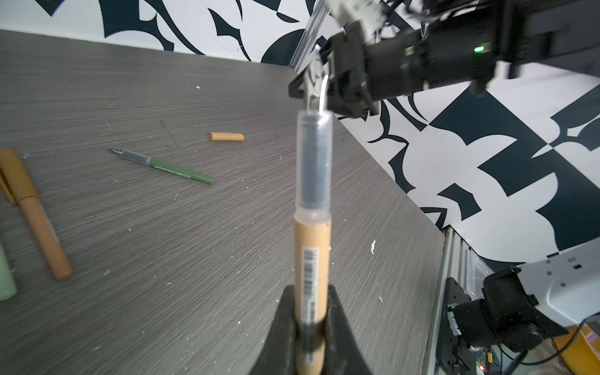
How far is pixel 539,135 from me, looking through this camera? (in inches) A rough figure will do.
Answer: 19in.
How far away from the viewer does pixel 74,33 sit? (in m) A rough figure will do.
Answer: 0.36m.
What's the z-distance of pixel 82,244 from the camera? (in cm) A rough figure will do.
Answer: 20cm.
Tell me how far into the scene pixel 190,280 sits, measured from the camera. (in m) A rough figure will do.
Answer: 0.23m.
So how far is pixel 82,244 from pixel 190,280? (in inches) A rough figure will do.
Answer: 4in.
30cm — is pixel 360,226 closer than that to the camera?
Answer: No.
